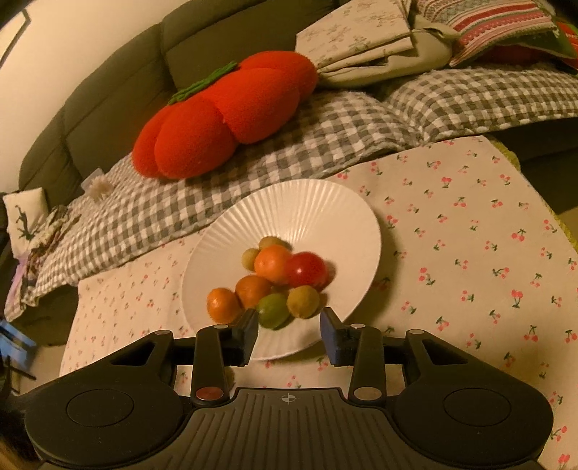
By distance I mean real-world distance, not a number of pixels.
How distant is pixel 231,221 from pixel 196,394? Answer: 282 mm.
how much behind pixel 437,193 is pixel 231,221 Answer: 59 mm.
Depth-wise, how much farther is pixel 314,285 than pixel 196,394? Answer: 173 mm.
